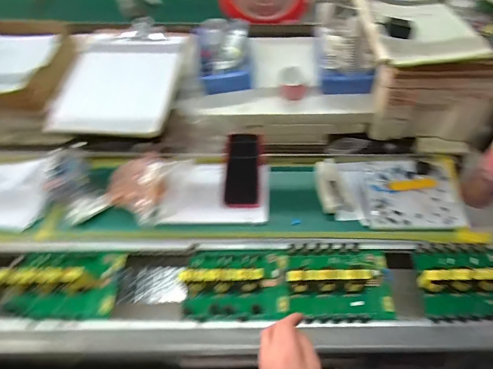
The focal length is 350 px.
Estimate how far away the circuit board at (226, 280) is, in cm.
61.2
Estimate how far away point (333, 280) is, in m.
0.59
